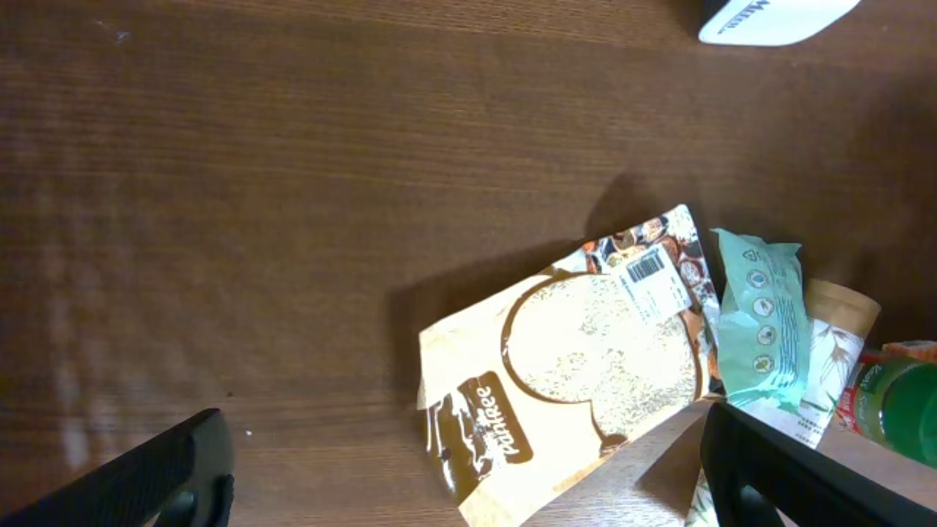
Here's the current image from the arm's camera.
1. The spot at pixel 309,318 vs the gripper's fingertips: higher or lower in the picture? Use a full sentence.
In the picture, the spot at pixel 309,318 appears higher than the gripper's fingertips.
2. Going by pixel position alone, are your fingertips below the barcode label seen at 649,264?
Yes.
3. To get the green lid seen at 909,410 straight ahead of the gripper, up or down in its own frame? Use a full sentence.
In the gripper's own frame, pointing straight at the green lid seen at 909,410 requires the gripper to move down.
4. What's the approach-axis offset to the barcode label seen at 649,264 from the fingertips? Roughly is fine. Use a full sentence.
Along the tool axis, the barcode label seen at 649,264 sits beyond the tool tip by 9 inches.
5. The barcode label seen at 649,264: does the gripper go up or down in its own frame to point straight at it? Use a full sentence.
In the gripper's frame, pointing straight at the barcode label seen at 649,264 requires the gripper to move down.
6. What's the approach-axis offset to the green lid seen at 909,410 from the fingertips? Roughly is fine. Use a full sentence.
Along the tool axis, the green lid seen at 909,410 sits beyond the tool tip by 6 inches.
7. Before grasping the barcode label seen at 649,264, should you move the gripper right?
Yes.
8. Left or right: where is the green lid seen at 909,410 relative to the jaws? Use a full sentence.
To reach the green lid seen at 909,410, the hand has to go right.
